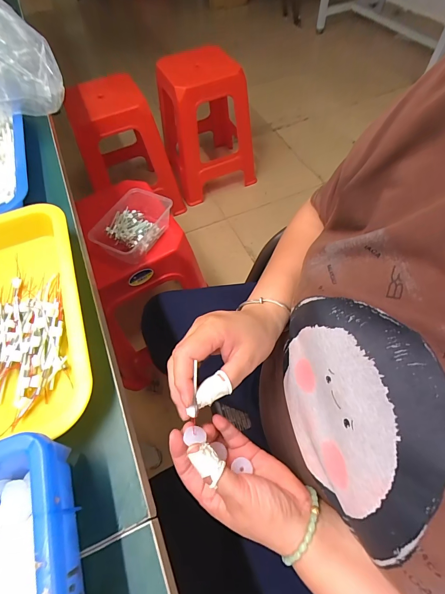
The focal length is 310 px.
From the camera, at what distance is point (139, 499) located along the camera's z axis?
0.735 feet

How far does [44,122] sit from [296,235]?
440 millimetres

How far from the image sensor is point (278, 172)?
1.466 meters

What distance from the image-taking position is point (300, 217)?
41.7cm

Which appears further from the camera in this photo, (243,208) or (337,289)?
(243,208)

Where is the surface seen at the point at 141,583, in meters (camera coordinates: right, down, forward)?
(-0.055, 0.192, 0.203)

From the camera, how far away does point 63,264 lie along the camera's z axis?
316 mm

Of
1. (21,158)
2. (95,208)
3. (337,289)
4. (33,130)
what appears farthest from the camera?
(95,208)

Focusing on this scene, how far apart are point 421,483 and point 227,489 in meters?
0.146

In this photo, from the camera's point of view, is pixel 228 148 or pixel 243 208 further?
pixel 228 148

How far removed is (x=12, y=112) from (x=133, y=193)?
0.262m

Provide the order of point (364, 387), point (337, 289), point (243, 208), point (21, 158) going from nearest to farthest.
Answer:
point (364, 387) < point (337, 289) < point (21, 158) < point (243, 208)

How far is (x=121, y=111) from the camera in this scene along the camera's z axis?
1.021 meters

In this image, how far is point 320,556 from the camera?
251 mm

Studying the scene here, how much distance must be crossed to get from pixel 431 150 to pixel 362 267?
9.2cm

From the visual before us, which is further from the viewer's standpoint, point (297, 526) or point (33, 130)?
point (33, 130)

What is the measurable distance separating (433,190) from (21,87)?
539mm

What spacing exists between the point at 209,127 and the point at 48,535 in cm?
158.4

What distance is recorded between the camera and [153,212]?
70.4 cm

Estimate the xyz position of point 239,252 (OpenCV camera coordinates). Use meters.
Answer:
(0.071, -0.187, 1.299)

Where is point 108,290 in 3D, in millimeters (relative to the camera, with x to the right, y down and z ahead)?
(-246, -14, 656)

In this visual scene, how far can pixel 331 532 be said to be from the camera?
10.41 inches

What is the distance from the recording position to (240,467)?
0.299 m
